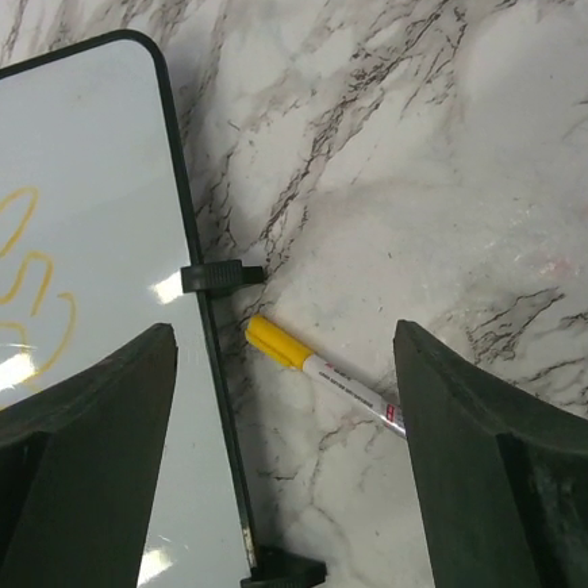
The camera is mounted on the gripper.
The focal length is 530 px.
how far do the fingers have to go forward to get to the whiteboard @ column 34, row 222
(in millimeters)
124mm
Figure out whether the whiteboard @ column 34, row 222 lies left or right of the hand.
left
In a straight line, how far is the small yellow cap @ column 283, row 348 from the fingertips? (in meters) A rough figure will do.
0.12m
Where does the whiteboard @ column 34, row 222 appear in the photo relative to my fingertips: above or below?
above
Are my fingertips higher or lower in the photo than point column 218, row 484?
higher
